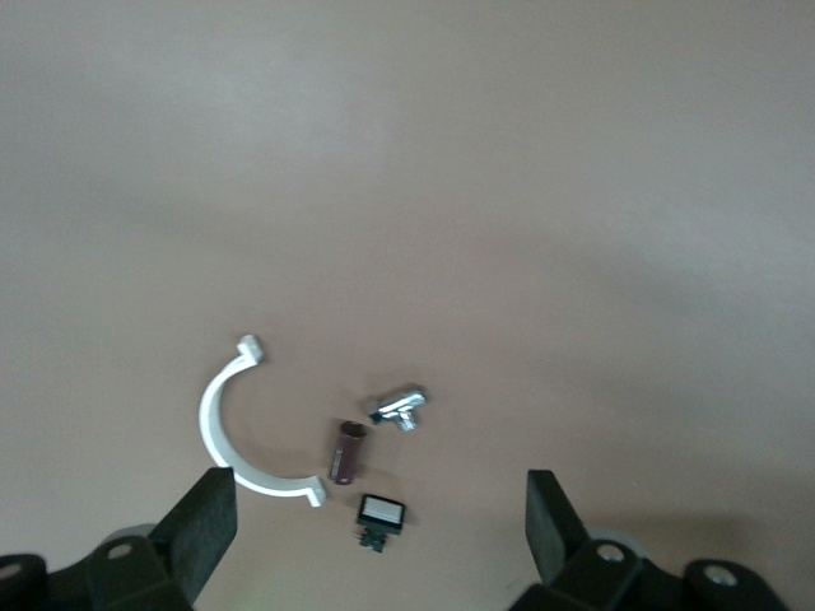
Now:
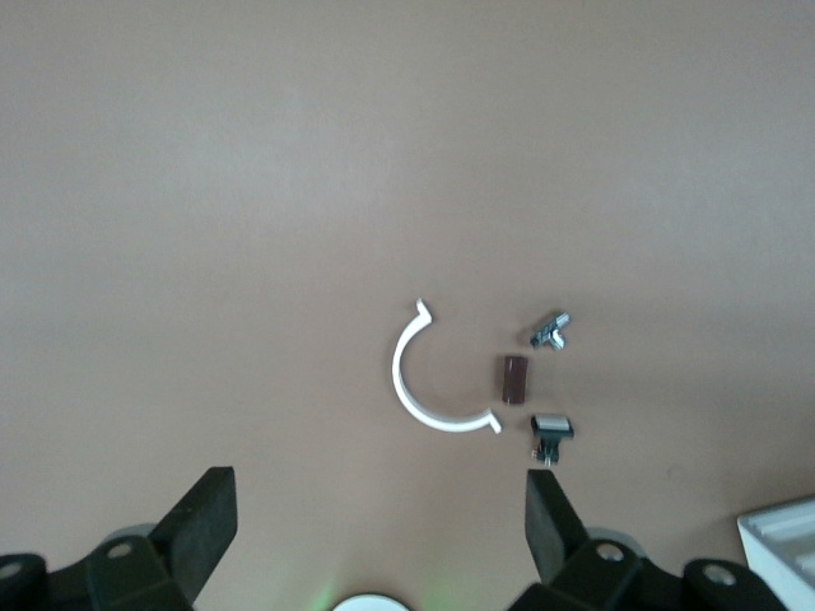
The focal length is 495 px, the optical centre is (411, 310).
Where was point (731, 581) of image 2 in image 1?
on the gripper
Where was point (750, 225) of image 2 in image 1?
[670, 341]
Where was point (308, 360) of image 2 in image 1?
[108, 371]
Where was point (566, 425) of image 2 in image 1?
[396, 518]
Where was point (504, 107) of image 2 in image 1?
[398, 117]
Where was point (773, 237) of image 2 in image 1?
[694, 360]
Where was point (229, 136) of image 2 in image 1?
[31, 65]
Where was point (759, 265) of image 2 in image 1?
[668, 389]
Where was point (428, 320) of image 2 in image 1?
[252, 362]
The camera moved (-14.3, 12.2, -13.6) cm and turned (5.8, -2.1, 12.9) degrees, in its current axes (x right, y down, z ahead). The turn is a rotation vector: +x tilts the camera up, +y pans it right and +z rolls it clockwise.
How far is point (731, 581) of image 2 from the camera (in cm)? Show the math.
Same point in image 1: it moves with the camera, so can't triangulate
Estimated depth ≈ 9.4 cm
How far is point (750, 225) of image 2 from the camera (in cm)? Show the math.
Same point in image 1: (670, 341)
Lens distortion: small
With the camera's turn undone = (670, 341) rotated by (-5.8, 2.1, -12.9) degrees = (701, 330)
Parallax in y = 330 - 225 = 105 px
Pixels from centre = 330 - 310 = 20 px
Depth = (focal length * move down - pixels from centre * move ahead) / parallax = (495 * 12.2 - 20 * (-13.6)) / 105 = (6039 - (-272)) / 105 = 6311 / 105 = 60.1 cm
